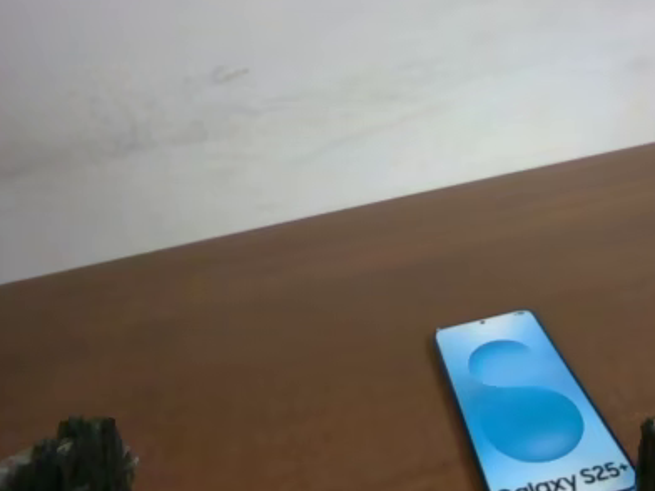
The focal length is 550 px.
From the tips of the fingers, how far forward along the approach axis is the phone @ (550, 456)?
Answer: 14.2 cm
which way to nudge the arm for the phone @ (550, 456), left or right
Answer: Right
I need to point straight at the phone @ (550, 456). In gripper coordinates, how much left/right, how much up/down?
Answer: Right by 8.6 cm, then down by 14.9 cm
